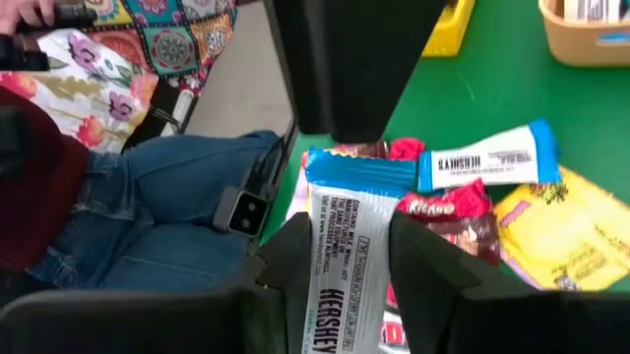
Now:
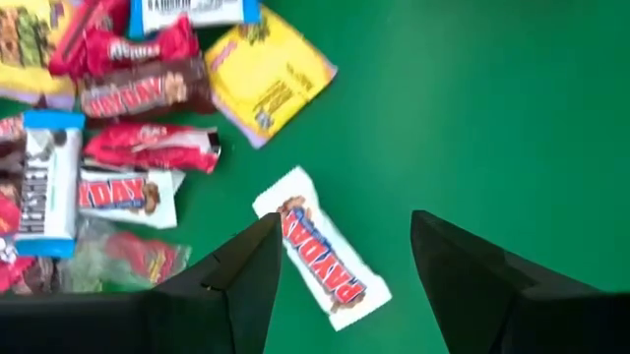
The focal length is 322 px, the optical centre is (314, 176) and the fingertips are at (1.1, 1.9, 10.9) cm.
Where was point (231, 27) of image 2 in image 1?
[520, 184]
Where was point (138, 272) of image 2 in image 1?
out of view
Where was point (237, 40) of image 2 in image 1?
[530, 199]
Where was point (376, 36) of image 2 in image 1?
out of view
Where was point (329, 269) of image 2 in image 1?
out of view
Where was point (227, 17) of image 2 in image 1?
[520, 177]
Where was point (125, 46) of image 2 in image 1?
[423, 204]
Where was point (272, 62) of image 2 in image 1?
[575, 223]
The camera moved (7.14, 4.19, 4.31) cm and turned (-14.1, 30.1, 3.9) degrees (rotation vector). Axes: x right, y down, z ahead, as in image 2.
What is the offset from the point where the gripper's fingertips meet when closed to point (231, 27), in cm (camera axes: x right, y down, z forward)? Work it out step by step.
Same point in image 1: (520, 184)
Lens distortion: small
Corrected for the turn = (520, 184) rotated by (14.1, -30.1, -3.9) degrees = (328, 100)
Disparity in x = 328 - 231 = 97 px
Pixels from centre = 328 - 314 = 14 px
Depth = (focal length × move right - pixels from centre × move ahead) / disparity = (322 × 7.14 - 14 × 4.31) / 97 = (2299.08 - 60.34) / 97 = 2238.74 / 97 = 23.1 cm
Right of the camera = (x - centre x) × depth / focal length = (231 - 314) × 23.1 / 322 = -6.0 cm
Down from the camera = (y - centre y) × depth / focal length = (27 - 176) × 23.1 / 322 = -10.7 cm
Offset = (right, down, depth) - fingertips = (-6.0, -10.7, 23.1) - (1.1, 1.9, 10.9) = (-7.1, -12.6, 12.2) cm
Between the fingers? no
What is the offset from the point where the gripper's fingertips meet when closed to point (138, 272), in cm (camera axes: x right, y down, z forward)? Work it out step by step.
Same point in image 1: out of view, so can't triangulate
Estimated depth ≈ 21.5 cm
Right of the camera ≈ -11.9 cm
Down from the camera ≈ 6.5 cm
Offset = (right, down, depth) - fingertips = (-11.9, 6.5, 21.5) - (1.1, 1.9, 10.9) = (-13.0, 4.6, 10.6) cm
Between the fingers? no
